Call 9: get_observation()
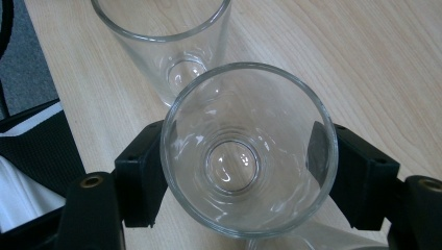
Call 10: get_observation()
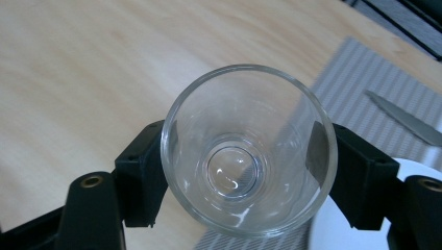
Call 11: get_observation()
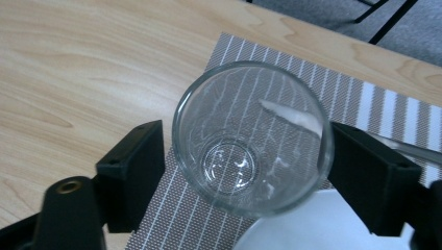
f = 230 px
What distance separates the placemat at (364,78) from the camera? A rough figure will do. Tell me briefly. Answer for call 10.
29 cm, roughly.
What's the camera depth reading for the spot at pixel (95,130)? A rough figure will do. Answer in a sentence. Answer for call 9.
It's 19 cm away.
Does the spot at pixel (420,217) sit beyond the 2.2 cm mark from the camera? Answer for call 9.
yes
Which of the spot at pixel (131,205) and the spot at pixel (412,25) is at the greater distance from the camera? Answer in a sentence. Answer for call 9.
My answer is the spot at pixel (412,25).
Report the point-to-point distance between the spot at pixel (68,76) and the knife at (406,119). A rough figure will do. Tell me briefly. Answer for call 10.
About 40 cm apart.
